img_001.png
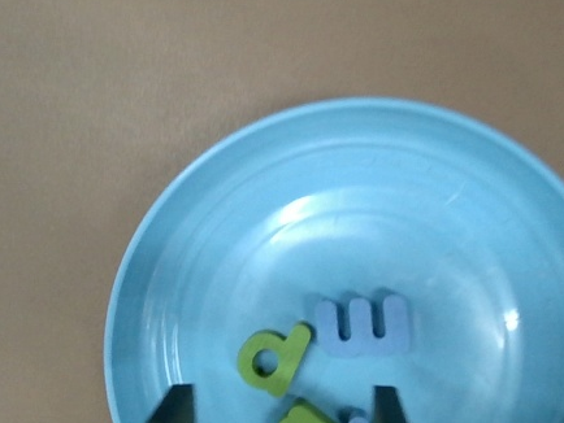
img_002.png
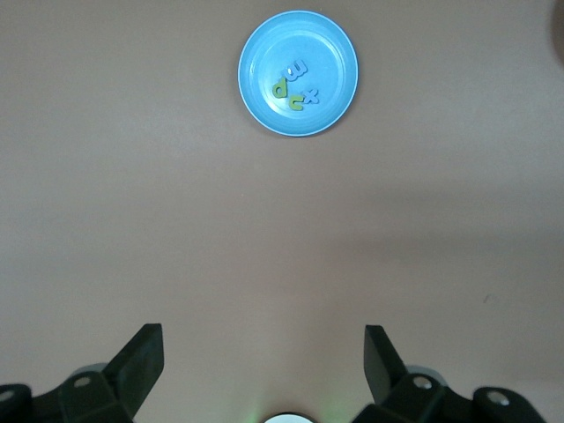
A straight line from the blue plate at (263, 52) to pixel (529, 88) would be 0.454 m long.
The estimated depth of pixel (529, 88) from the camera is 0.571 m.
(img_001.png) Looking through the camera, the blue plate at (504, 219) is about 0.192 m away.
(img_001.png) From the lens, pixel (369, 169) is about 0.200 m away.
